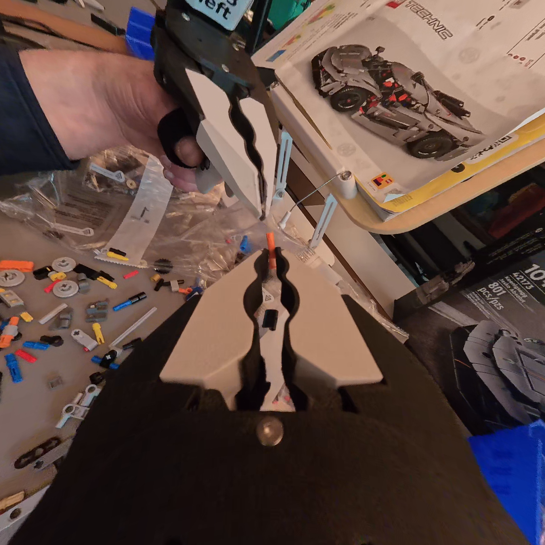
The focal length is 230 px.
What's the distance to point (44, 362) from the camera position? 0.193 m.
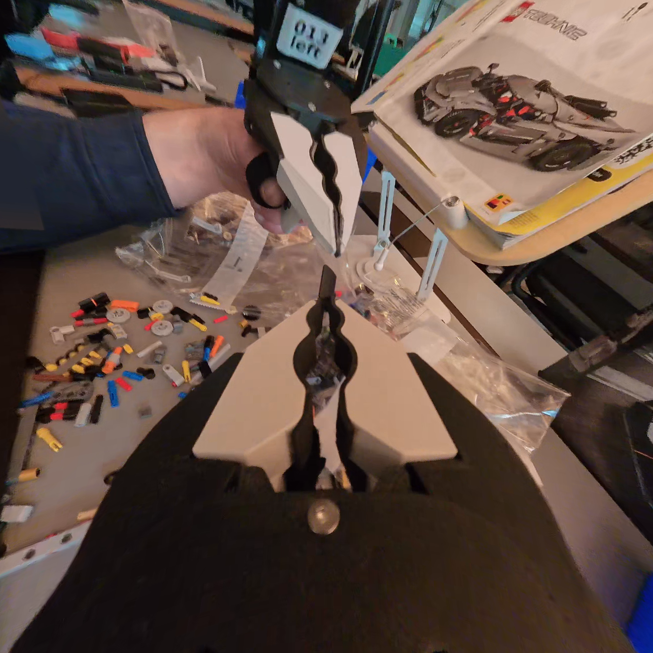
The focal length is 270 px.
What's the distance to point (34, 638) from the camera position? 0.040 m.
